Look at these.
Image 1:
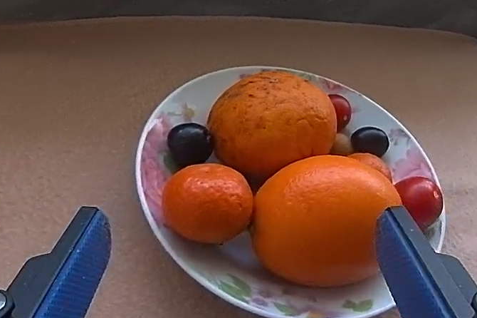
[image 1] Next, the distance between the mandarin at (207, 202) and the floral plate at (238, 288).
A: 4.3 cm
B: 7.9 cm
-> A: 4.3 cm
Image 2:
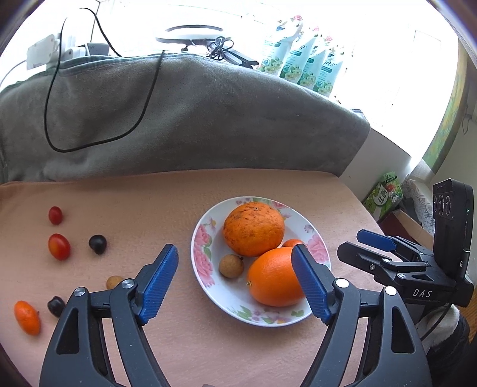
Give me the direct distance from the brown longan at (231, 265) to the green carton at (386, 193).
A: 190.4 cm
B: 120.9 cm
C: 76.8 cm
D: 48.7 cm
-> C: 76.8 cm
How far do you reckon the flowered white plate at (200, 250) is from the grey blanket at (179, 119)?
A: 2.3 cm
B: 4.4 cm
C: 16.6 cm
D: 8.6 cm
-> C: 16.6 cm
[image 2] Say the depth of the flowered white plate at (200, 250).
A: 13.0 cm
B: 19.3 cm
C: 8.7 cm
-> B: 19.3 cm
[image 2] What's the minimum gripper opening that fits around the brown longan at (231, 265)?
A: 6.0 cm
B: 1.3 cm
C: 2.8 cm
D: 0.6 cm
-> C: 2.8 cm
